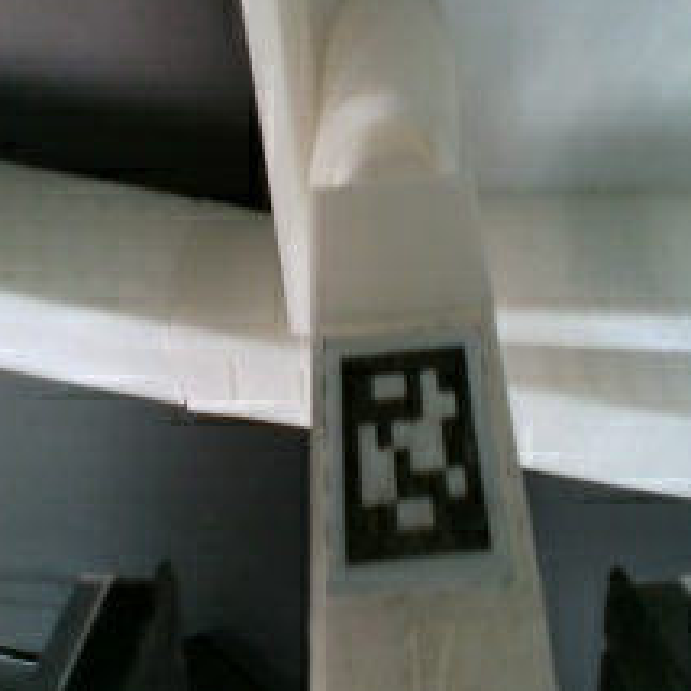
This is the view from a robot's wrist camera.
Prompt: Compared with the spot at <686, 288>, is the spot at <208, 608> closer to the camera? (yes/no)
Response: no

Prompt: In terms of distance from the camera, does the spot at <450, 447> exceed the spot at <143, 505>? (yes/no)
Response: no

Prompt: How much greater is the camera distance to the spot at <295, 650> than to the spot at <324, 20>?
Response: Roughly 179 millimetres.

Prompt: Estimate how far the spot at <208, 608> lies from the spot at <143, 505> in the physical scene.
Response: About 62 millimetres.

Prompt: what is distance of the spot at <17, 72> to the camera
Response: Around 144 millimetres.

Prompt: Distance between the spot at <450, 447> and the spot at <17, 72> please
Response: Somewhere around 137 millimetres.

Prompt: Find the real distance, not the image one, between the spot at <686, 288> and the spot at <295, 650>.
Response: Best guess: 235 millimetres.

